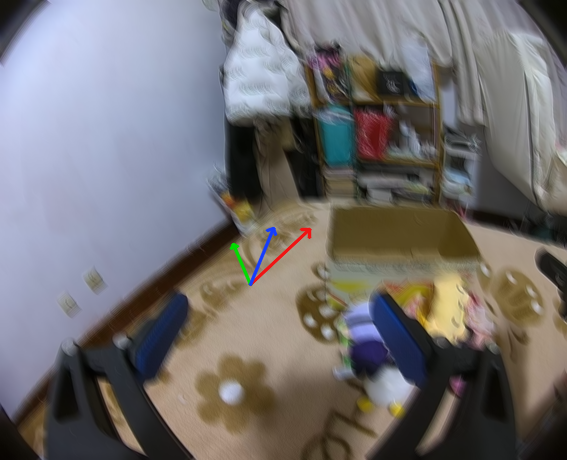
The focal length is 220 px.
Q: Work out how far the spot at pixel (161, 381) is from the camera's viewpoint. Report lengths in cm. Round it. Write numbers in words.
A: twenty-four centimetres
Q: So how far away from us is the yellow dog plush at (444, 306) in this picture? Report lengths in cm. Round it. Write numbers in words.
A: twenty centimetres
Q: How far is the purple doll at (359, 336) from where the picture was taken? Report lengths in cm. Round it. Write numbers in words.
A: twenty-three centimetres
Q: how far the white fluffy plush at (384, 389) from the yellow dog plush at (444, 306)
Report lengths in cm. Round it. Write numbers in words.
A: twelve centimetres
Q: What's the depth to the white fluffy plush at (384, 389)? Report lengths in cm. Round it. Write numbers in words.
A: eighteen centimetres
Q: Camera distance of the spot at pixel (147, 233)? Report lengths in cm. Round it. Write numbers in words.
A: one hundred centimetres
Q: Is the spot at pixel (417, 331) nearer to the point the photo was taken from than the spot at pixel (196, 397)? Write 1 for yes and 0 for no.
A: 1
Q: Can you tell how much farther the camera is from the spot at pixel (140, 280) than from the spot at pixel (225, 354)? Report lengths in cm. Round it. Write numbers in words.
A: seventy-one centimetres
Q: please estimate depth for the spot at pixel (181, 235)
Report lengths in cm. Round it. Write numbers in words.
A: one hundred eighteen centimetres
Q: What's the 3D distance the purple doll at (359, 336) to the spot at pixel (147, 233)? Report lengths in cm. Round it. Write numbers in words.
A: one hundred eleven centimetres
